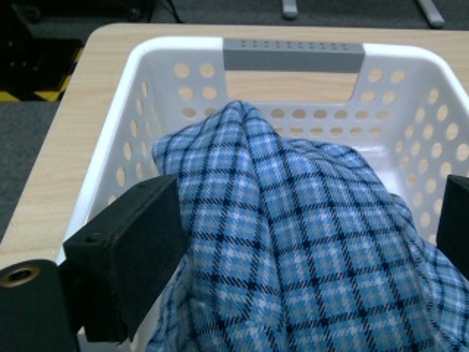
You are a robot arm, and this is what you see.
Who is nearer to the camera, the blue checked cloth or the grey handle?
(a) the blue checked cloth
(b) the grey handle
(a)
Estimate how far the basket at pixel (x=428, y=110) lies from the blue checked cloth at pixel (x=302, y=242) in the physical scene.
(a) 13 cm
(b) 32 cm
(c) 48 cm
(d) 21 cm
(a)
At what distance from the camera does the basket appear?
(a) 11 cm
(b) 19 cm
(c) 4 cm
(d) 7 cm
(b)
